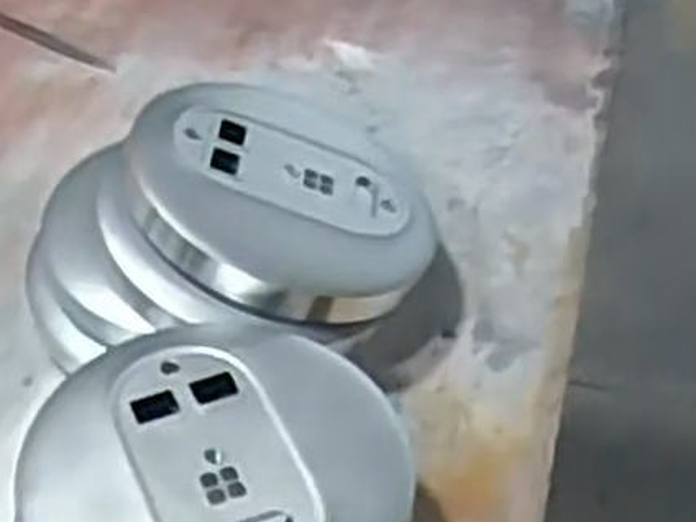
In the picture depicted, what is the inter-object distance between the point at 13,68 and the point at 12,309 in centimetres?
20.8

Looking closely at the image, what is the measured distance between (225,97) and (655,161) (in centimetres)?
133.9

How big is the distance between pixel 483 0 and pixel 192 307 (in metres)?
0.345

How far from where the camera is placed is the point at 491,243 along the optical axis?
619mm

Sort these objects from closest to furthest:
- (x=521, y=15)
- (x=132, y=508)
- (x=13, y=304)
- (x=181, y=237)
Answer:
(x=132, y=508) < (x=181, y=237) < (x=13, y=304) < (x=521, y=15)

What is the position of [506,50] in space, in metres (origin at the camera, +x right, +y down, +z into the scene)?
(0.087, -0.117, 0.739)

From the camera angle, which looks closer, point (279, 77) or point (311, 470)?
point (311, 470)

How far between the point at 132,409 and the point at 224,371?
0.120ft

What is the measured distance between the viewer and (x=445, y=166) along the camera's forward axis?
2.162 ft

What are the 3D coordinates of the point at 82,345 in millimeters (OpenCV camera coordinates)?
(-110, 35, 529)

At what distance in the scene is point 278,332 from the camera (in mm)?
493

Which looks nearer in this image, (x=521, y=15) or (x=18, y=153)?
(x=18, y=153)

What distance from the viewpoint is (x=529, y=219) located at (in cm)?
63.4

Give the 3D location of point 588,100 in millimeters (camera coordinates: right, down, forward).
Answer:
(128, -85, 714)

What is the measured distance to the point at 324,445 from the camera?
0.450 metres

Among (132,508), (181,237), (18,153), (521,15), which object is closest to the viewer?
(132,508)

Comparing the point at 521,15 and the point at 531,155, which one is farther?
the point at 521,15

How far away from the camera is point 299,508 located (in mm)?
428

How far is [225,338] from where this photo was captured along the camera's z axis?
0.485m

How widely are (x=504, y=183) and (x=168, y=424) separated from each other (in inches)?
10.42

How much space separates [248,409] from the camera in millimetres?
455

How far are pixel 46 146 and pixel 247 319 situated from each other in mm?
221

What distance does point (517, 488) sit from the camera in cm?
51.1
